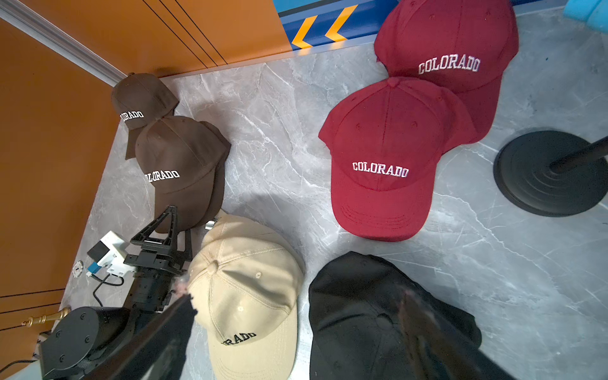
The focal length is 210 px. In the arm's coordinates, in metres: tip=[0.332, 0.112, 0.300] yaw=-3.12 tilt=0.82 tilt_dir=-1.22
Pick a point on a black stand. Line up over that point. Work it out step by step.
Black stand: at (549, 168)
Where the gripper would land: (351, 273)
Error right in the picture ≈ 0.265 m
Error up in the picture ≈ 0.128 m
Picture right, in the arm's axes = (cos(yaw), sin(yaw)) = (cos(-3.12), sin(-3.12)) = (-1.000, -0.022)
Picture up, in the arm's axes = (-sin(yaw), cos(yaw)) = (0.022, -1.000)
Move = error right × picture right + error up × picture up = 0.265 × (-1.000, -0.022) + 0.128 × (0.022, -1.000) = (-0.262, -0.134) m
New position = tip + move = (0.332, 0.112) + (-0.262, -0.134) = (0.070, -0.022) m
Length of the move = √((-0.262)² + (-0.134)²) = 0.294 m
Lined up already (within 0.02 m)? 0.294 ≥ 0.02, so no
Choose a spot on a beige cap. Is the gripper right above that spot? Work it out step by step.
Beige cap: at (245, 271)
Where the gripper would land: (351, 273)
Error right in the picture ≈ -0.142 m
Error up in the picture ≈ 0.001 m
Picture right, in the arm's axes = (cos(yaw), sin(yaw)) = (cos(-3.12), sin(-3.12)) = (-1.000, -0.022)
Picture up, in the arm's axes = (-sin(yaw), cos(yaw)) = (0.022, -1.000)
Move = error right × picture right + error up × picture up = -0.142 × (-1.000, -0.022) + 0.001 × (0.022, -1.000) = (0.142, 0.002) m
New position = tip + move = (0.332, 0.112) + (0.142, 0.002) = (0.474, 0.114) m
Length of the move = √(0.142² + 0.002²) = 0.142 m
Lined up (within 0.02 m)? 0.142 ≥ 0.02, so no
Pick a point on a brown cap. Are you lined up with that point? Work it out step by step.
Brown cap: at (182, 148)
Where the gripper would land: (351, 273)
Error right in the picture ≈ -0.316 m
Error up in the picture ≈ 0.213 m
Picture right, in the arm's axes = (cos(yaw), sin(yaw)) = (cos(-3.12), sin(-3.12)) = (-1.000, -0.022)
Picture up, in the arm's axes = (-sin(yaw), cos(yaw)) = (0.022, -1.000)
Move = error right × picture right + error up × picture up = -0.316 × (-1.000, -0.022) + 0.213 × (0.022, -1.000) = (0.321, -0.206) m
New position = tip + move = (0.332, 0.112) + (0.321, -0.206) = (0.653, -0.094) m
Length of the move = √(0.321² + (-0.206)²) = 0.381 m
Lined up (within 0.02 m)? 0.381 ≥ 0.02, so no
